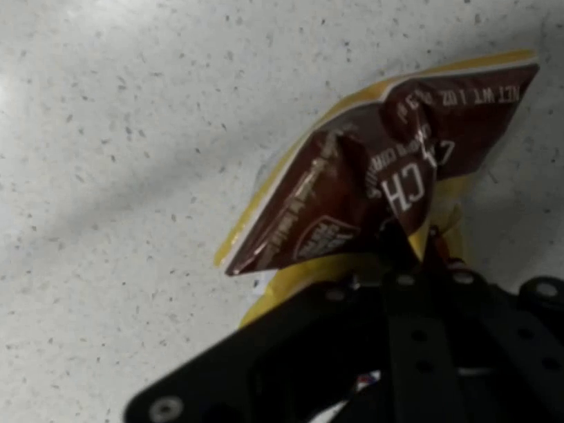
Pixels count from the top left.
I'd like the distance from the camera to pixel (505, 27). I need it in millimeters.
178 mm
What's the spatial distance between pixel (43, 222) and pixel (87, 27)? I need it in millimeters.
86 mm
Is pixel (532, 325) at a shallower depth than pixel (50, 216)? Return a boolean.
true
